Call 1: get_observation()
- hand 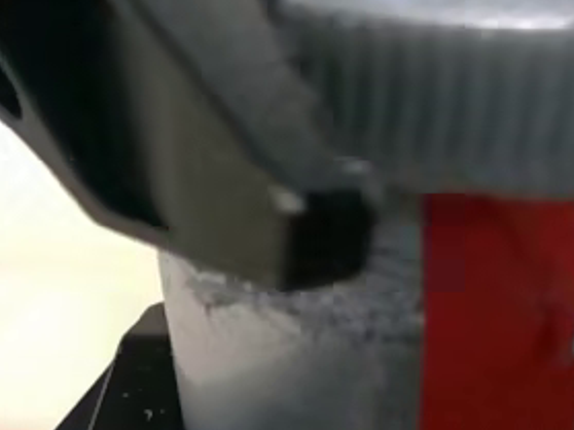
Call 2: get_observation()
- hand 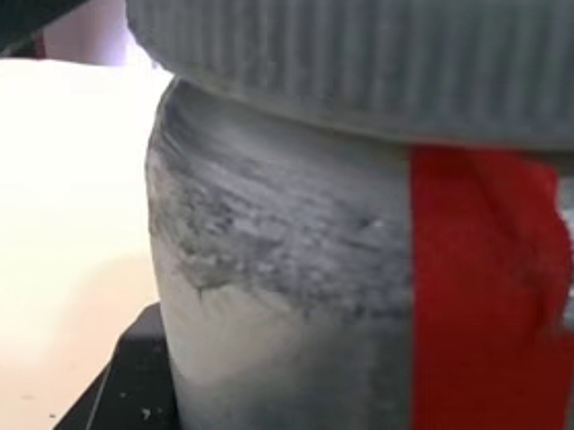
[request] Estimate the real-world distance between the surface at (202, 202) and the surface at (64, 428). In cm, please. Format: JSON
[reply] {"estimate_cm": 2.3}
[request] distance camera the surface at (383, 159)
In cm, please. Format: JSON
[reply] {"estimate_cm": 5.4}
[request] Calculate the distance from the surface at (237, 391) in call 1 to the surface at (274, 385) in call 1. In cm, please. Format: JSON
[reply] {"estimate_cm": 0.3}
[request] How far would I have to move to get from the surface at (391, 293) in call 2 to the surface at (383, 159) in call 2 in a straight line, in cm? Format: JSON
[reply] {"estimate_cm": 0.9}
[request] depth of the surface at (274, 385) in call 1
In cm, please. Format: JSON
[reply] {"estimate_cm": 5.5}
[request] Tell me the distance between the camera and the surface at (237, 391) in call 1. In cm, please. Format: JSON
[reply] {"estimate_cm": 5.7}
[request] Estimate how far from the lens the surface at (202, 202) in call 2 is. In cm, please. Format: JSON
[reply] {"estimate_cm": 5.8}
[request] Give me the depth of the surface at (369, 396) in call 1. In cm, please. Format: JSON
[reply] {"estimate_cm": 5.3}
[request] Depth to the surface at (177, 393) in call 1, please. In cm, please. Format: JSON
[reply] {"estimate_cm": 6.7}
